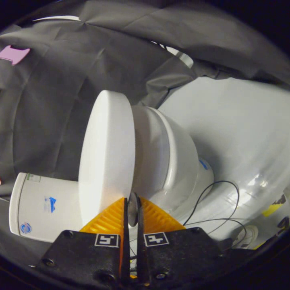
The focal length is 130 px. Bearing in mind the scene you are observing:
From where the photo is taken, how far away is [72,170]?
3.373 feet

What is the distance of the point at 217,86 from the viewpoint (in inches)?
23.02

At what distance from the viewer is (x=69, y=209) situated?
39.1 cm

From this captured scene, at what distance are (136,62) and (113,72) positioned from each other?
179 millimetres

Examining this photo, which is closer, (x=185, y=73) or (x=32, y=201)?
(x=32, y=201)

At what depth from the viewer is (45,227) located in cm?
24.5

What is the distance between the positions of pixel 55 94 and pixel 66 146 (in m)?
0.476

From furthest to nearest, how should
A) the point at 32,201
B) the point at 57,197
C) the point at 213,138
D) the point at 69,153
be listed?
the point at 69,153 > the point at 213,138 > the point at 57,197 > the point at 32,201

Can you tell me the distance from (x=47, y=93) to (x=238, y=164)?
1.134 meters

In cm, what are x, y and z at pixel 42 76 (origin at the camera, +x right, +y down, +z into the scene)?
(-65.2, -52.7, 51.8)

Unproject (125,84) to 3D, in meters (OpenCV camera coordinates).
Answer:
(-0.128, -0.498, 0.826)

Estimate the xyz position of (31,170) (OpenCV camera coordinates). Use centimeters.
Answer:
(-95.3, 24.8, 76.9)

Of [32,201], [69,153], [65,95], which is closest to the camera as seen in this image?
[32,201]

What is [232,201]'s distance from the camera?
1.190ft

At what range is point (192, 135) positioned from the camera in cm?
64.9

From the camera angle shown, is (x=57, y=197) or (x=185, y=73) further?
(x=185, y=73)

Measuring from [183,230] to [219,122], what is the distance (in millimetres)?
596

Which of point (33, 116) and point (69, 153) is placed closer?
point (33, 116)

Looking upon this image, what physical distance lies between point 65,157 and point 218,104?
3.839ft

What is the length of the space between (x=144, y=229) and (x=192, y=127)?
0.667m

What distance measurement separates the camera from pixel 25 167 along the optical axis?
0.718m

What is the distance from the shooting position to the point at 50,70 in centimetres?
53.1

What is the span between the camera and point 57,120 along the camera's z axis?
2.481 feet
